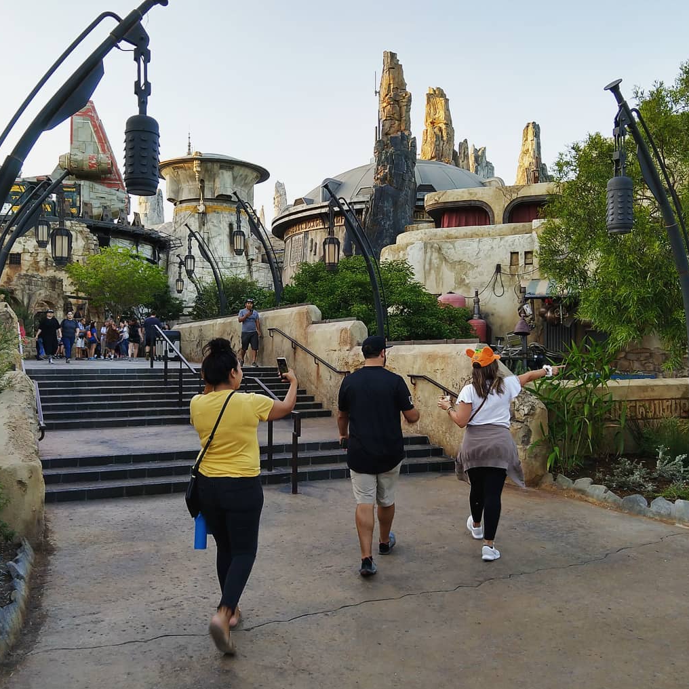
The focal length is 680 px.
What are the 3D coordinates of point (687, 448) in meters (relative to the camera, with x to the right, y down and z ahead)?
(4.14, 1.25, 8.18)

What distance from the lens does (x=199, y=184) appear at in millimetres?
57299

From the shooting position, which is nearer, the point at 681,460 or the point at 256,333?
the point at 681,460

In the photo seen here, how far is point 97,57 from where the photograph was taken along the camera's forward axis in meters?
5.65

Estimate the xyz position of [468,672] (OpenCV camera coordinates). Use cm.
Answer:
(61, 161, 335)

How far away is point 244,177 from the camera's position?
58.8 meters

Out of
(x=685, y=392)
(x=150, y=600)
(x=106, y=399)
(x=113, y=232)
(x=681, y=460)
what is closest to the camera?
(x=150, y=600)

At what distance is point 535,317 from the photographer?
2617cm

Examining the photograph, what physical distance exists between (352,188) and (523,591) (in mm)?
42091

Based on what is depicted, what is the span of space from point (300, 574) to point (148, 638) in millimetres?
1304

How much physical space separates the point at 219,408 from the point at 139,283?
38.2 meters

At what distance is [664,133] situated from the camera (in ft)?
35.9

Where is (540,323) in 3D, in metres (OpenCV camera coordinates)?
(7.59, -0.83, 26.29)

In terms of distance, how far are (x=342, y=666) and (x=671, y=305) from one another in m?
8.38

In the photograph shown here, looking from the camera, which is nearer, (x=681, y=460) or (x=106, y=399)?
(x=681, y=460)

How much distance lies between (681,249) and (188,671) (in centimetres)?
598

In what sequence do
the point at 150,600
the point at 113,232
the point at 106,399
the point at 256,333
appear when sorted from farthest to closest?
the point at 113,232, the point at 256,333, the point at 106,399, the point at 150,600

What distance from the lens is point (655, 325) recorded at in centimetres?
1012

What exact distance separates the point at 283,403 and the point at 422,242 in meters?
24.9

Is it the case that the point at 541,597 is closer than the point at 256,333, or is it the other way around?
the point at 541,597

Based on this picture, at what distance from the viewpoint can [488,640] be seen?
372cm

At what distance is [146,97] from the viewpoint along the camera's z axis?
244 inches

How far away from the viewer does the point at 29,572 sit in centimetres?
460
